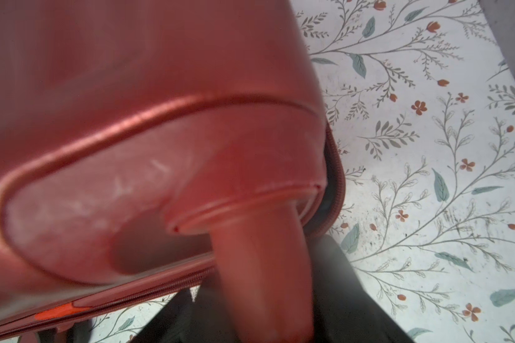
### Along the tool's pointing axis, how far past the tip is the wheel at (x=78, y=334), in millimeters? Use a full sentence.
Ignoring sideways offset, the wheel at (x=78, y=334) is ahead of the fingertips along the approach axis by 102 mm.

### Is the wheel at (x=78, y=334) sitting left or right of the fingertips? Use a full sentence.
With the gripper as reference, the wheel at (x=78, y=334) sits to the left.

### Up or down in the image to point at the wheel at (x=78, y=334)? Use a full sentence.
Going by the hand-eye camera, the hand must shift toward the wheel at (x=78, y=334) down.

